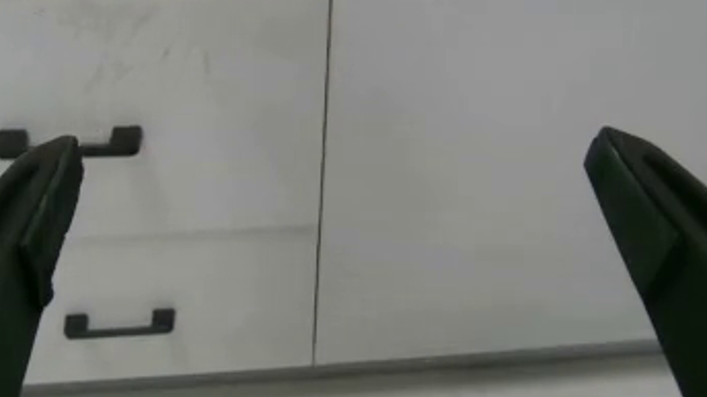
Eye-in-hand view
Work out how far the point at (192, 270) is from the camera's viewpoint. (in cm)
The depth is 59.2 centimeters.
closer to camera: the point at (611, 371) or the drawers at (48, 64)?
Going with the drawers at (48, 64).
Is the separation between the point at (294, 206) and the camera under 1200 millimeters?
yes
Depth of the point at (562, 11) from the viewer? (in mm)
About 480 millimeters.
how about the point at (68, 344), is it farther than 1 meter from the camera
no
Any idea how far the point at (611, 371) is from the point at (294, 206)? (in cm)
roughly 52.4 centimeters
